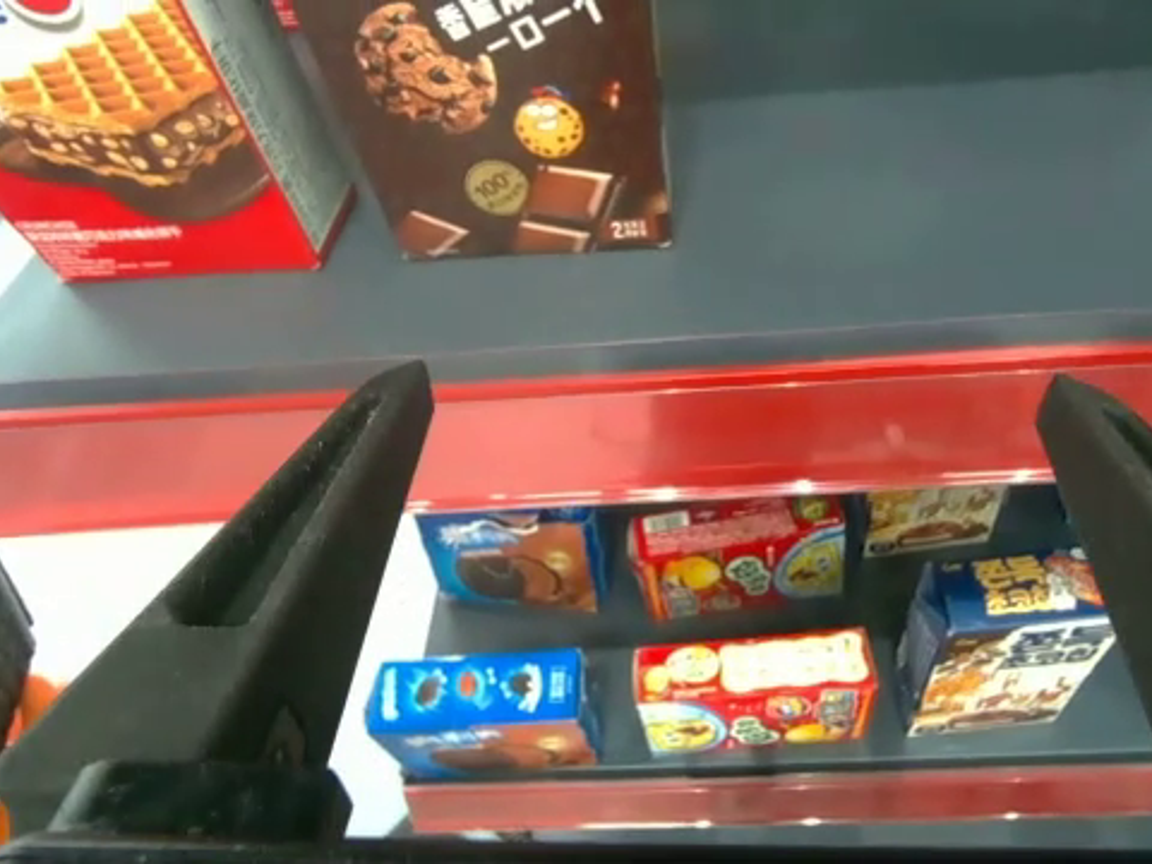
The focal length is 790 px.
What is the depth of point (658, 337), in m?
0.216
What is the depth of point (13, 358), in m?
0.231
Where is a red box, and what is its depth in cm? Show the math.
Pixel: (728, 555)
Edge pixels: (637, 567), (844, 542)
Span in the image = √((844 − 637)² + (567 − 542)²) = 209 px
Real span ≈ 14.0 cm
Distance = focal length × real span ÷ span in the image = 790 × 14.0 ÷ 209 = 52.9 cm
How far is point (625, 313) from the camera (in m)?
0.223
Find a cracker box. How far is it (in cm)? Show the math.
Pixel: (764, 692)
Edge pixels: (637, 703), (873, 682)
Span in the image = √((873 − 637)² + (703 − 682)²) = 237 px
Real span ≈ 14.0 cm
Distance = focal length × real span ÷ span in the image = 790 × 14.0 ÷ 237 = 46.7 cm
